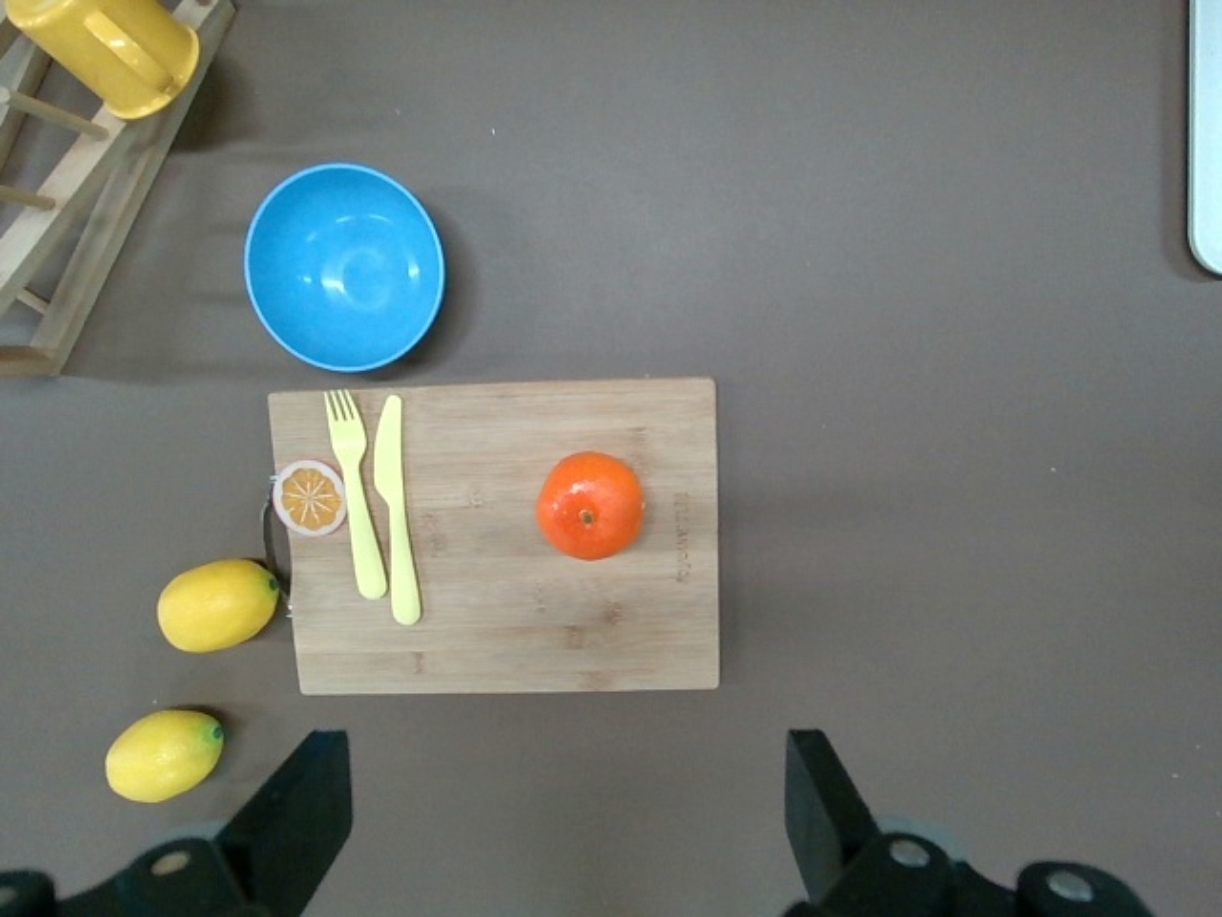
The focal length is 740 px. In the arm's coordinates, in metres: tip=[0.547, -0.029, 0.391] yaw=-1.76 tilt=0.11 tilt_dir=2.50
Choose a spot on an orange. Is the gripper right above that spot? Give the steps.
Orange: at (592, 497)
Where the gripper would land: (627, 455)
Gap right in the image ≈ -0.021 m
Gap up in the image ≈ -0.017 m
Image right, in the arm's axes = (cos(yaw), sin(yaw)) = (cos(-1.76), sin(-1.76)) = (-0.188, -0.982)
Image up, in the arm's axes = (-sin(yaw), cos(yaw)) = (0.982, -0.188)
Move = gap right × image right + gap up × image up = -0.021 × (-0.188, -0.982) + (-0.017) × (0.982, -0.188) = (-0.013, 0.024) m
Target = tip + move = (0.547, -0.029) + (-0.013, 0.024) = (0.534, -0.005) m
Length of the move = √((-0.013)² + 0.024²) = 0.027 m
Lined up (within 0.02 m)? 0.027 ≥ 0.02, so no
